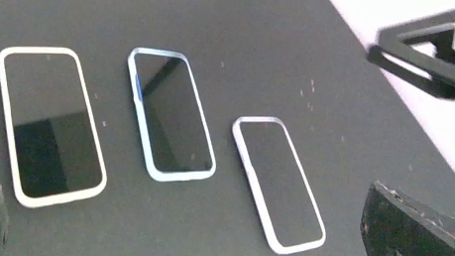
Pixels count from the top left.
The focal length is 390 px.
- the phone @ (x=56, y=161) measured width: 8 cm
- depth at the phone @ (x=56, y=161): 33 cm
